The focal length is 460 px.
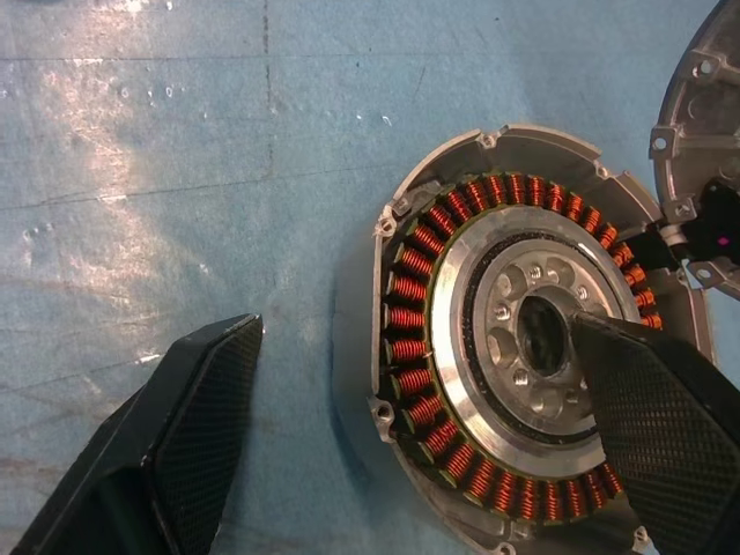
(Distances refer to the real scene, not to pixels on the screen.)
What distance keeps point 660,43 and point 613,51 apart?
3.7 centimetres

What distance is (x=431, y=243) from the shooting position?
10.2cm

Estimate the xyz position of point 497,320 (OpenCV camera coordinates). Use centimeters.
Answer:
(2.9, 0.9, 10.0)

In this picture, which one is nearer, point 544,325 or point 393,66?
point 544,325

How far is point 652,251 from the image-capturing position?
4.83 inches

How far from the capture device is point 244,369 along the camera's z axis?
8.8cm

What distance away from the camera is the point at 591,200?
4.94 inches

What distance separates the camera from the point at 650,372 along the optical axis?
7.4 cm

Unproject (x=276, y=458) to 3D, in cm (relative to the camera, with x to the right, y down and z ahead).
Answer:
(-2.1, 4.1, 10.5)

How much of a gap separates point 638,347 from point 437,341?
0.038 m

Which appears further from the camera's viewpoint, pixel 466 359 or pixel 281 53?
pixel 281 53

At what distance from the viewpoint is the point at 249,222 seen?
0.376 ft

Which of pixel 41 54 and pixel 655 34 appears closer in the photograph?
pixel 41 54

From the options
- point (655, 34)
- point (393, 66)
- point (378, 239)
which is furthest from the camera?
point (655, 34)

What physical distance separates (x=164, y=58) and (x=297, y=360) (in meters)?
0.084

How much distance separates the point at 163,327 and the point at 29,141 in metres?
0.051

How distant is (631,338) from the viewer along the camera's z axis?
8.1 centimetres

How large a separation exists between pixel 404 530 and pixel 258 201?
91 mm

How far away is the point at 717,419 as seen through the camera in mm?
62

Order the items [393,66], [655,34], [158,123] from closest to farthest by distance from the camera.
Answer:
[158,123]
[393,66]
[655,34]

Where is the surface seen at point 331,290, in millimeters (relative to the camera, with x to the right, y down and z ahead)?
(-9, 3, 119)

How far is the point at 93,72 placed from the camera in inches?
4.22

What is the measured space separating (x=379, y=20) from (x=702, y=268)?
121mm
